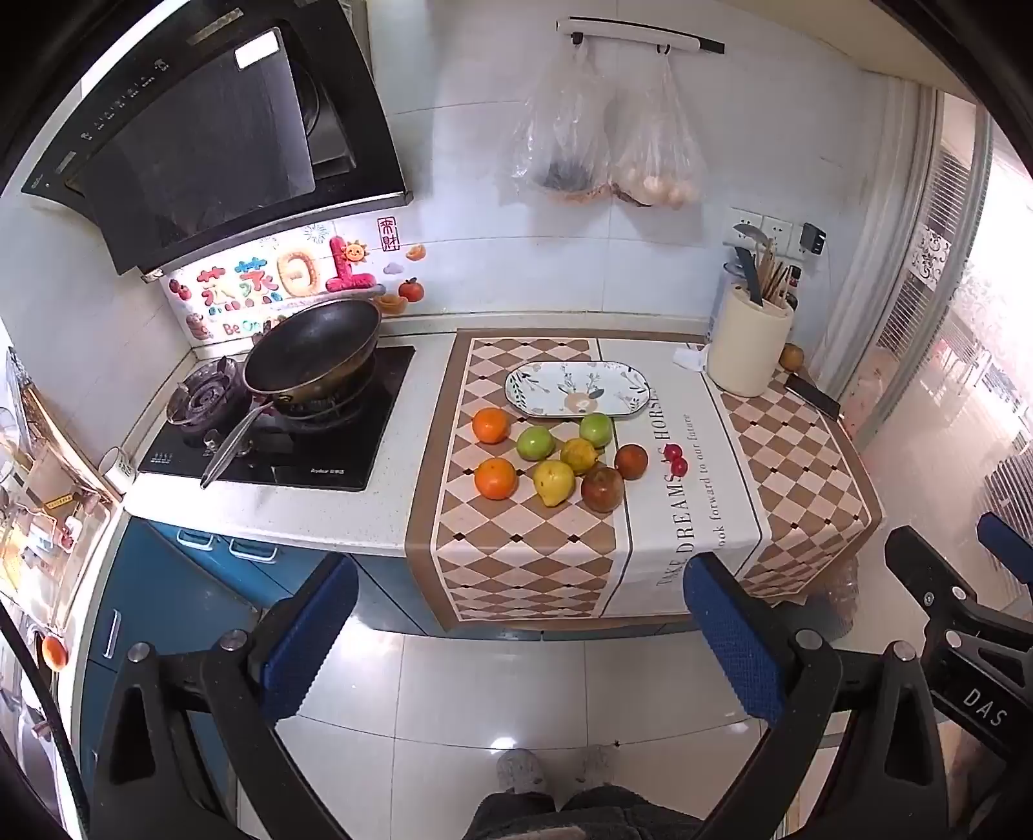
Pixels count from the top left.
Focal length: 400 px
**After setting the jaws for the empty plate near (578, 389) and then reaching for the fruits, is the jaw gap too wide or too narrow?
1: too narrow
2: too wide**
2: too wide

**Which would leave more of the scene visible when the robot holds it up to its camera, the fruits or the empty plate near (578, 389)?
1: the empty plate
2: the fruits**
2: the fruits

